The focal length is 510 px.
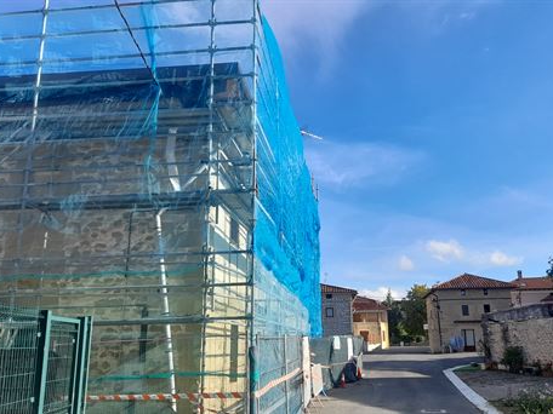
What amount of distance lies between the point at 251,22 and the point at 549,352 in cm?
1664

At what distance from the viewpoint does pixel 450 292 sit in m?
44.4

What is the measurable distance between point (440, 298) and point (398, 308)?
30230 mm

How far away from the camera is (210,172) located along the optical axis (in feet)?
29.2

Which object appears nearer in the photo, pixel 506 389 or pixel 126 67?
pixel 126 67

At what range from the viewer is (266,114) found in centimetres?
993

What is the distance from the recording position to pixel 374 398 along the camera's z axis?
47.1 feet

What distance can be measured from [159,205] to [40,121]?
9.53 feet

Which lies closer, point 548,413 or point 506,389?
point 548,413

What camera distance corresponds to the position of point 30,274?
9298 millimetres

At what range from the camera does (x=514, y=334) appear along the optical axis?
21841mm

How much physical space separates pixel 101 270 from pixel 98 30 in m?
4.49

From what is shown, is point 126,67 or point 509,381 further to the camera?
point 509,381

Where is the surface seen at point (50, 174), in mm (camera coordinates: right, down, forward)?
(-4509, -641, 10398)

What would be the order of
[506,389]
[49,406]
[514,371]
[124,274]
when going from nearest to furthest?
[49,406] < [124,274] < [506,389] < [514,371]

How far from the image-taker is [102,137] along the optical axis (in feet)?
31.6

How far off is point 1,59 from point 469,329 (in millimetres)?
42456

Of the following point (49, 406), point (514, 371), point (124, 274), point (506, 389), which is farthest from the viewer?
point (514, 371)

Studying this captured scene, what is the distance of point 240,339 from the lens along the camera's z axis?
10.3 m

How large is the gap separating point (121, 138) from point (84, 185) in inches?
50.3

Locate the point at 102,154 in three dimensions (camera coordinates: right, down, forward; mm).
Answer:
(-3419, -1037, 10208)

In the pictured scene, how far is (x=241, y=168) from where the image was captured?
9476 millimetres

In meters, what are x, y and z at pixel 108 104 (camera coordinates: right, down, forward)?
(-3.17, -1.94, 9.81)
